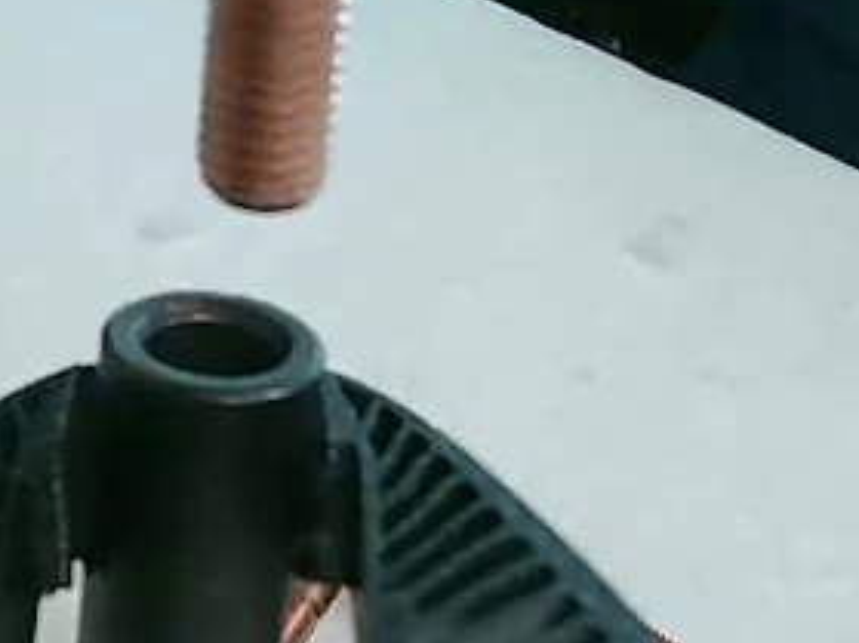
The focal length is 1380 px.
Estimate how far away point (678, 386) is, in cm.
35.5
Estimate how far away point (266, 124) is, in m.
0.097
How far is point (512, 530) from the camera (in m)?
0.108
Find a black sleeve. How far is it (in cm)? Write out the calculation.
Pixel: (198, 515)
Opposite edges: (67, 478), (308, 554)
Span in the image = sqrt((308 - 67)**2 + (554 - 478)**2) = 253 px
True span ~ 2.3 cm
Depth = focal length * true span / span in the image = 1380 * 2.3 / 253 = 12.5 cm
